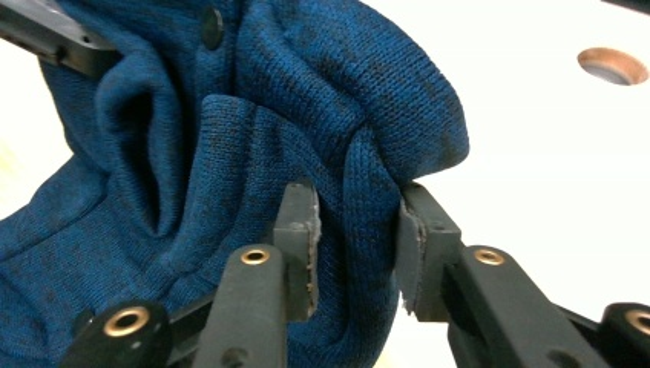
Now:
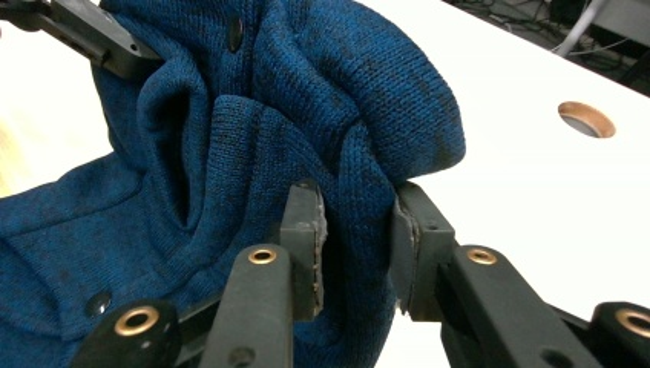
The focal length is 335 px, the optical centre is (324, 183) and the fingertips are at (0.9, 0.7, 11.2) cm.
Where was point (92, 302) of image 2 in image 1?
[77, 322]
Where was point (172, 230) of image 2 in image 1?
[144, 238]
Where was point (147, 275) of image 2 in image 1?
[127, 287]
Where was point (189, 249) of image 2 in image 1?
[169, 256]
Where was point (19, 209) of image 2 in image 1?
[3, 235]
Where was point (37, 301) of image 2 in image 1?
[27, 325]
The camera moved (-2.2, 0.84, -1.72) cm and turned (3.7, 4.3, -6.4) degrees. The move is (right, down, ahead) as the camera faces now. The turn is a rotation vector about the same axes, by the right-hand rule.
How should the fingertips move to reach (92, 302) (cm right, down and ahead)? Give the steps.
Match in image 1: (77, 322)
Lens distortion: small
Corrected for the turn = (77, 322) rotated by (-3.7, -4.3, 6.4) degrees = (11, 325)
Shift in x = 11 - 92 = -81 px
Pixels from centre = 11 - 324 = -313 px
Depth = (focal length * move right - pixels from centre * move ahead) / shift = (335 * (-2.2) - (-313) * (-1.72)) / (-81) = (-737 - 538.36) / (-81) = -1275.36 / (-81) = 15.7 cm
Right of the camera ≈ -11.0 cm
Down from the camera ≈ 5.7 cm
From the fingertips = (right, down, depth) - fingertips = (-11.0, 5.7, 15.7) - (0.9, 0.7, 11.2) = (-11.9, 5.0, 4.5) cm
Between the fingers? no
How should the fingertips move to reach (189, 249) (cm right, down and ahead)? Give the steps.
Match in image 1: (169, 256)
Lens distortion: small
Corrected for the turn = (169, 256) rotated by (-3.7, -4.3, 6.4) degrees = (126, 262)
Shift in x = 126 - 189 = -63 px
Pixels from centre = 126 - 324 = -198 px
Depth = (focal length * move right - pixels from centre * move ahead) / shift = (335 * (-2.2) - (-198) * (-1.72)) / (-63) = (-737 - 340.56) / (-63) = -1077.56 / (-63) = 17.1 cm
Right of the camera = (x - centre x) * depth / focal length = (189 - 324) * 17.1 / 335 = -6.9 cm
Down from the camera = (y - centre y) * depth / focal length = (249 - 183) * 17.1 / 335 = 3.4 cm
From the fingertips = (right, down, depth) - fingertips = (-6.9, 3.4, 17.1) - (0.9, 0.7, 11.2) = (-7.8, 2.7, 5.9) cm
Between the fingers? no
